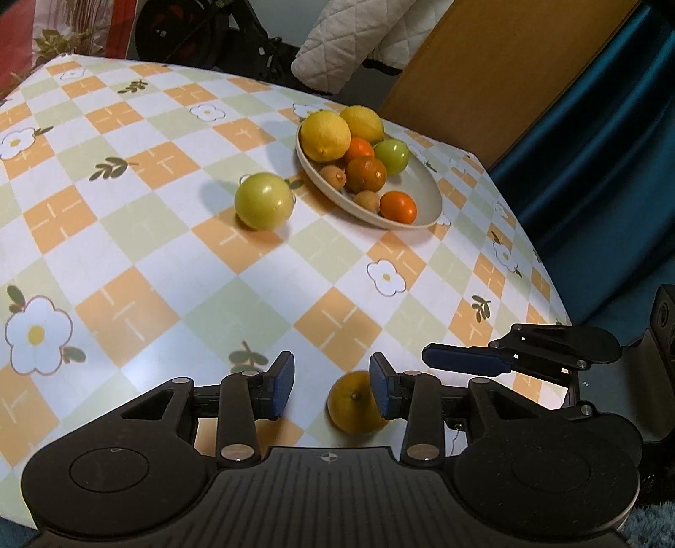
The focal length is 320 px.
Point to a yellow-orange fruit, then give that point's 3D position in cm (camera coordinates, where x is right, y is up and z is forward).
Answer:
[355,403], at (1.6, -7.2, 18.3)

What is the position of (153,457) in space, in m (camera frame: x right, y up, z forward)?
(-0.037, -0.036, 0.052)

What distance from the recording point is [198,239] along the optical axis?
0.753 ft

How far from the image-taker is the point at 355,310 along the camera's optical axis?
261 millimetres

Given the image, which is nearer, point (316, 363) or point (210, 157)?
point (316, 363)

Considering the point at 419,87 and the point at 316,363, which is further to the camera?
the point at 419,87

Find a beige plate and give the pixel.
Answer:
(422, 198)

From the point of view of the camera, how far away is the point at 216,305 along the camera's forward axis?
0.211 m

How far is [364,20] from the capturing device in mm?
575

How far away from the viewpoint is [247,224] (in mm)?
241

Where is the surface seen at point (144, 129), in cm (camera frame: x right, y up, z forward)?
(-19.5, 16.4, 26.1)

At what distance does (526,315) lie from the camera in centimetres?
38.1

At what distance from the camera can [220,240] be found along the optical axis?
0.238 metres

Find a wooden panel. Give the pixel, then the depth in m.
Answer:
[498, 72], 0.499 m

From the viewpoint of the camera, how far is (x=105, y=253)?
188 millimetres

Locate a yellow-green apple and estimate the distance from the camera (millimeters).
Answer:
(264, 201), 229 millimeters

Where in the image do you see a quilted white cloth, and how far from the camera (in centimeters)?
(350, 47), 63.9 centimeters

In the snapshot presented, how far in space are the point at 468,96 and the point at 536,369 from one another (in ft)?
2.135

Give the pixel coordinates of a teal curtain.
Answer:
[599,148]

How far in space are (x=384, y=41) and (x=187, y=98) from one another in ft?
2.045

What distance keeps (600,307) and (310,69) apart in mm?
879

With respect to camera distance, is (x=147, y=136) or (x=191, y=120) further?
(x=191, y=120)

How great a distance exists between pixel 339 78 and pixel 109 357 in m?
0.856
